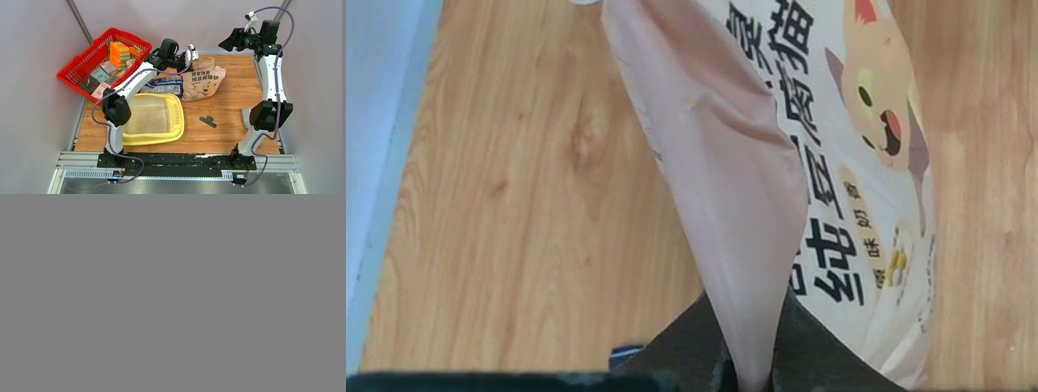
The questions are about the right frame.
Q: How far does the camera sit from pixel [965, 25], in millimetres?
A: 382mm
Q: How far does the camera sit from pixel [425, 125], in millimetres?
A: 498mm
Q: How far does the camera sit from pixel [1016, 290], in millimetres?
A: 337mm
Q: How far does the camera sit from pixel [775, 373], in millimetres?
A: 78mm
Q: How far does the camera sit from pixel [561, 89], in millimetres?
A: 467mm
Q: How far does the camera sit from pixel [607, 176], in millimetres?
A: 438mm
